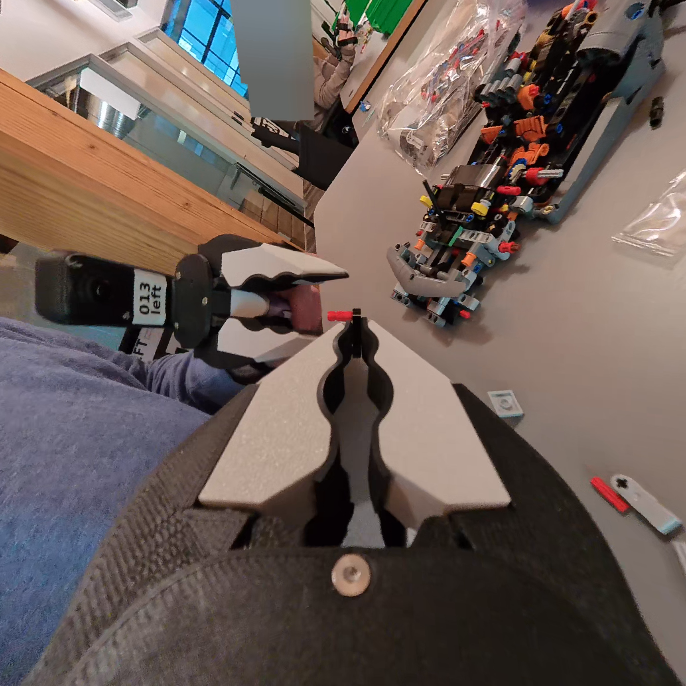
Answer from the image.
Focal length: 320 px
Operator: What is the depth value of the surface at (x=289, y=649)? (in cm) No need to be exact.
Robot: The surface at (x=289, y=649) is at a depth of 4 cm.
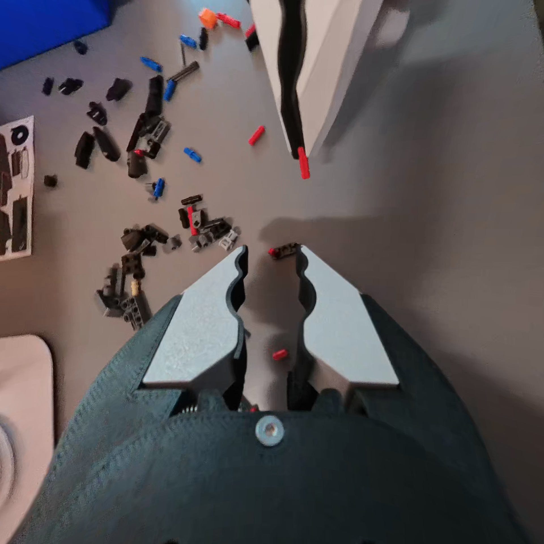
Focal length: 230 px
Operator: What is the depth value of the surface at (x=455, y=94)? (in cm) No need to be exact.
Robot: The surface at (x=455, y=94) is at a depth of 15 cm.
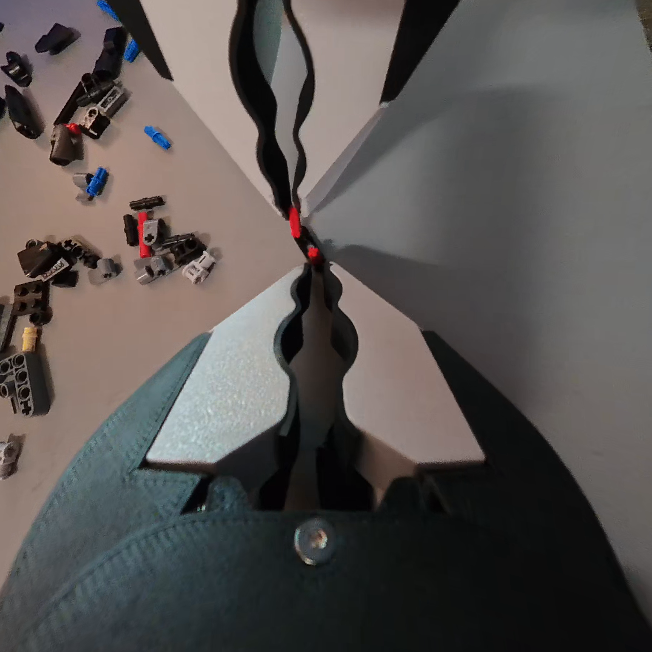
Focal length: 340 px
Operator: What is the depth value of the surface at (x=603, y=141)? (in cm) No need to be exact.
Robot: The surface at (x=603, y=141) is at a depth of 15 cm.
